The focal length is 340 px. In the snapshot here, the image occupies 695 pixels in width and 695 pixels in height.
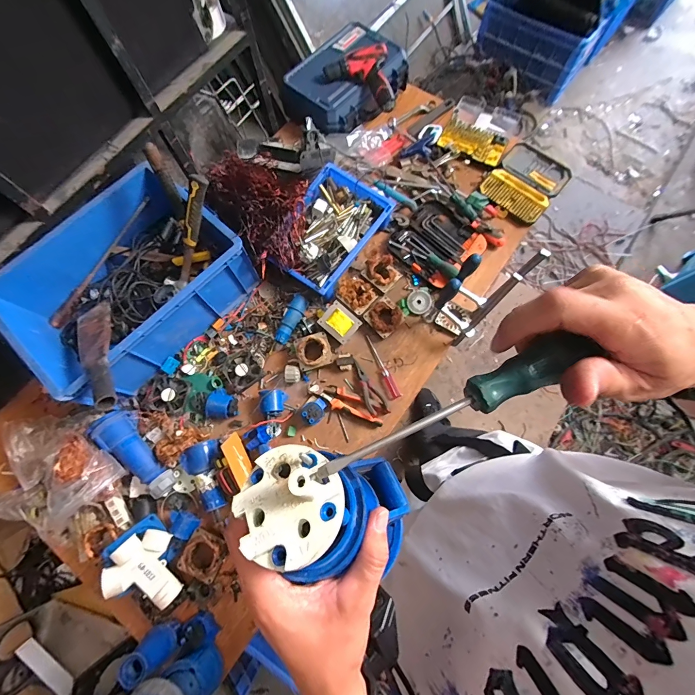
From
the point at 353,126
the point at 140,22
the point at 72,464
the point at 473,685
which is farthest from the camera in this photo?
the point at 353,126

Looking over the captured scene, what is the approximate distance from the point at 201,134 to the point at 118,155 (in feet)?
1.691

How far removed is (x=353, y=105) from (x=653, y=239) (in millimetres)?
1957

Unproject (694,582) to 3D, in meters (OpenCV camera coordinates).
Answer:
(0.193, 0.131, 0.192)

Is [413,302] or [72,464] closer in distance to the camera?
[72,464]

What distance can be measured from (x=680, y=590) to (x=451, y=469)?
361 mm

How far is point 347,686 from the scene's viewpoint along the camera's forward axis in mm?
209

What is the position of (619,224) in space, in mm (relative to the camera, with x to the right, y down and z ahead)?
(1519, -684, 1921)

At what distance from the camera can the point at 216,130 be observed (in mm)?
1322

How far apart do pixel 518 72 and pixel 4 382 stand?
10.722 feet

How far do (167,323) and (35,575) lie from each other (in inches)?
36.07

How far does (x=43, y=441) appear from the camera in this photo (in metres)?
0.814

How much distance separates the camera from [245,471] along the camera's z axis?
2.453 ft

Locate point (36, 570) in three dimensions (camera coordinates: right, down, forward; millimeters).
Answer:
(-932, 669, 1030)

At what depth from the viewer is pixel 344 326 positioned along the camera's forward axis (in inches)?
32.33

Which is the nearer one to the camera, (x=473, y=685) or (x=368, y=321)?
(x=473, y=685)

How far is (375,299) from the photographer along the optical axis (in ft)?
2.896

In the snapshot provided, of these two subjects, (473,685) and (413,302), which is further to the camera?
(413,302)

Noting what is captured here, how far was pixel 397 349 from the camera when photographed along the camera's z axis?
86.8 centimetres

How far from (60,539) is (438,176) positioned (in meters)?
1.318

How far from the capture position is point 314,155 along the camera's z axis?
2.922ft

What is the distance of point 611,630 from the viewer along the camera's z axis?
205mm

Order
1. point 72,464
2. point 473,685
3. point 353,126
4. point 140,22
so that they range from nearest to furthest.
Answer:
point 473,685 → point 72,464 → point 140,22 → point 353,126
